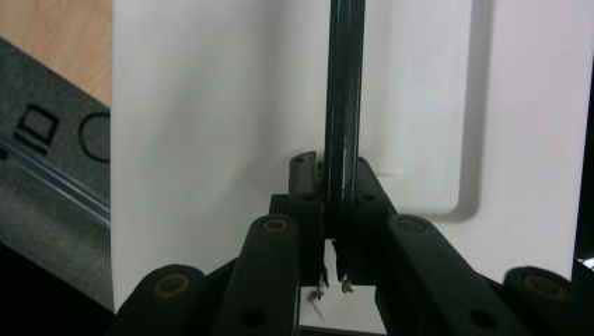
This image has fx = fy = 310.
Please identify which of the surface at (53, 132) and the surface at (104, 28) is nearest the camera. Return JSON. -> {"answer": "surface at (104, 28)"}
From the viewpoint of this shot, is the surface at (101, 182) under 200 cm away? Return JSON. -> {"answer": true}
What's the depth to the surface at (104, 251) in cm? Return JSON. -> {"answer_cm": 112.1}
